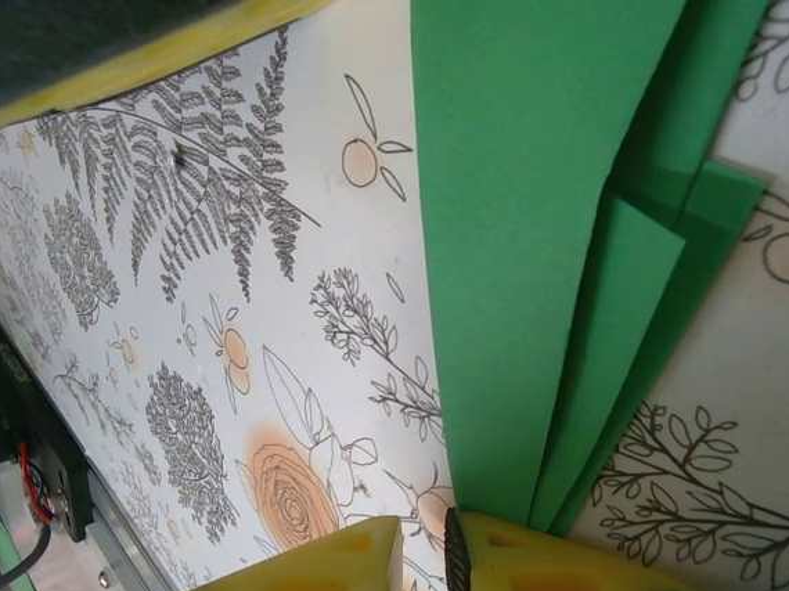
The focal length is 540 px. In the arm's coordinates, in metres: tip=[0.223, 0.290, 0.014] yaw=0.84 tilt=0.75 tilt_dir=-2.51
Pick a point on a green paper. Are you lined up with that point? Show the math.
Green paper: pixel (528, 90)
Where the gripper would land if lowered vertically: (452, 521)
Offset right in the picture ≈ 0.015 m
Offset up in the picture ≈ 0.070 m
Picture right, in the arm's axes = (cos(yaw), sin(yaw)) = (cos(0.84), sin(0.84)) = (0.667, 0.745)
Picture up, in the arm's axes = (-sin(yaw), cos(yaw)) = (-0.745, 0.667)
Move = offset right * picture right + offset up * picture up = 0.015 * (0.667, 0.745) + 0.070 * (-0.745, 0.667) = (-0.042, 0.058) m
New position = tip + move = (0.223, 0.290) + (-0.042, 0.058) = (0.181, 0.348) m
Length of the move = sqrt((-0.042)^2 + 0.058^2) = 0.072 m
Lined up (within 0.02 m)? 0.072 >= 0.02, so no
